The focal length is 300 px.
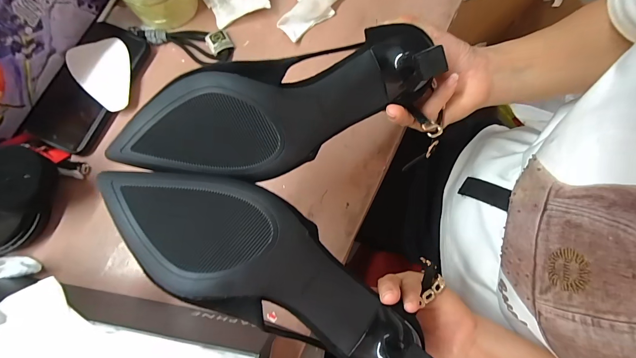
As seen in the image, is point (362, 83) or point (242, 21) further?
point (242, 21)

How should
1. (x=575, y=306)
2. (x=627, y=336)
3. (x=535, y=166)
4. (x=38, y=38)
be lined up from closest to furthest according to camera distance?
1. (x=627, y=336)
2. (x=575, y=306)
3. (x=535, y=166)
4. (x=38, y=38)

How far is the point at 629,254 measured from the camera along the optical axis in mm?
180

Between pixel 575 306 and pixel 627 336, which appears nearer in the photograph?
pixel 627 336

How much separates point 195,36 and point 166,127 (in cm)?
26.4

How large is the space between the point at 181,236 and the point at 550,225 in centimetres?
25.8

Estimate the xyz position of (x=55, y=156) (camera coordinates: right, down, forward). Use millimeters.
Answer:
(-311, -27, 362)

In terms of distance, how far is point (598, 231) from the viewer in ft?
0.65

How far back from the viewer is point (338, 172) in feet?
1.18

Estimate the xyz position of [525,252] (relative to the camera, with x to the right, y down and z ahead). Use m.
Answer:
(0.170, 0.060, 0.249)

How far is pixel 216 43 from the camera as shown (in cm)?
38.8

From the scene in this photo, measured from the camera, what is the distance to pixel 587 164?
207 mm

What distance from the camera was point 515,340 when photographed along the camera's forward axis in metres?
0.26

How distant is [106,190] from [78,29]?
0.33m

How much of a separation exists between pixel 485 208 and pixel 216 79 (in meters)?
0.30

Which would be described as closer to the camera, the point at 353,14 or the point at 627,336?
the point at 627,336

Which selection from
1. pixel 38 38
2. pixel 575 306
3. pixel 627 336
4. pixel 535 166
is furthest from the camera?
pixel 38 38

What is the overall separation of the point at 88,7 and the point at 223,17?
168 mm

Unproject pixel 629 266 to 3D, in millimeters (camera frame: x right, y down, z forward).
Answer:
(184, 52, 180)

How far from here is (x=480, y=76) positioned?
10.68 inches

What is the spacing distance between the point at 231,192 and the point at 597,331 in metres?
0.24

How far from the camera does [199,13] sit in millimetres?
408

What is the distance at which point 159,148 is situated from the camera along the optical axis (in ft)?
0.65
